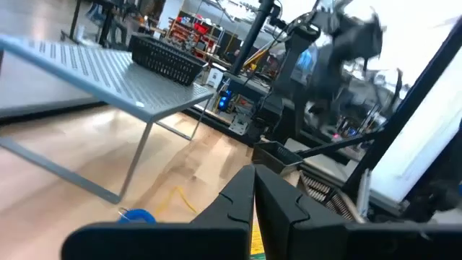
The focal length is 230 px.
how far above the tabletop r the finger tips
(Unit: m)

Approx. 0.20 m

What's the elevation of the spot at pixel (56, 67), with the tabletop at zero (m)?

Approx. 0.14 m

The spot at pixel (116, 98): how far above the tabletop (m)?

Approx. 0.14 m

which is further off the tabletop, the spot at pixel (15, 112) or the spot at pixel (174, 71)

The spot at pixel (174, 71)

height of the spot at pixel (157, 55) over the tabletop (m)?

Approx. 0.17 m

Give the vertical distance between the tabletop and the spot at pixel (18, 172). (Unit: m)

Approx. 0.00 m

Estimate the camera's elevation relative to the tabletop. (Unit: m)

Approx. 0.24 m

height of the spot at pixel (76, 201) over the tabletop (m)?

Approx. 0.00 m

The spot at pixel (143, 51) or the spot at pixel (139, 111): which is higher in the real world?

The spot at pixel (143, 51)

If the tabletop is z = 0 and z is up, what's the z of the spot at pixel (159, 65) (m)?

Approx. 0.15 m

